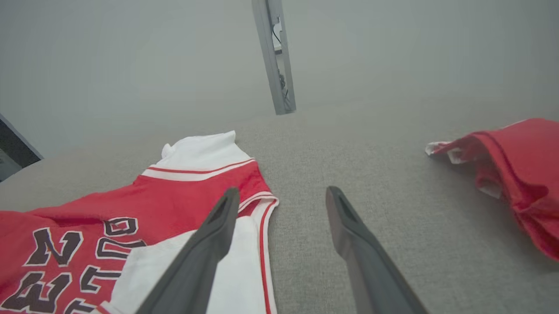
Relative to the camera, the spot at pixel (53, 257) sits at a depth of 21 cm.
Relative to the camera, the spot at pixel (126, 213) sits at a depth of 23 cm.
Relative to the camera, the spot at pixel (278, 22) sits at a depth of 56 cm.
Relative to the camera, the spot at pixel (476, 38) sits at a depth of 54 cm.
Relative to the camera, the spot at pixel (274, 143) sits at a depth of 32 cm.
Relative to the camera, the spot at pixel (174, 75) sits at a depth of 64 cm.
